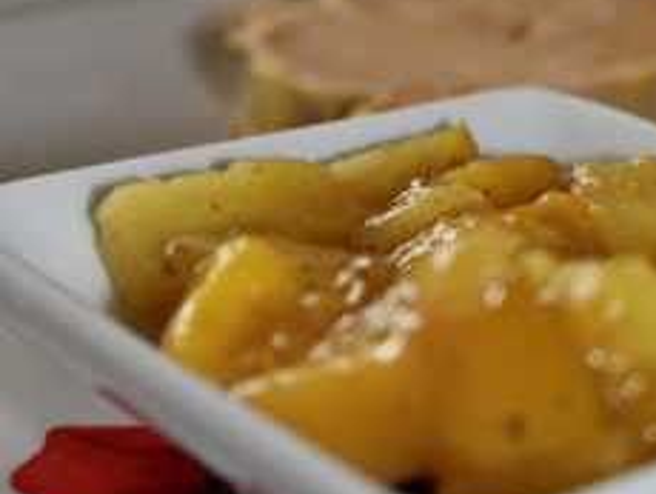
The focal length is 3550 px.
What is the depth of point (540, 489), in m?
0.287
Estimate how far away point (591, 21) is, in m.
0.449
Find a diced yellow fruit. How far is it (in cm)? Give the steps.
Position in the image: (212, 218)
Edges: (104, 258), (337, 184)
Size in pixels = √((337 − 104)² + (258 − 184)²) = 244 px
Physical size ≈ 2.3 cm
Depth = focal length × physical size ÷ size in pixels = 3550 × 2.3 ÷ 244 = 33.5 cm
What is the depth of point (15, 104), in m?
0.452
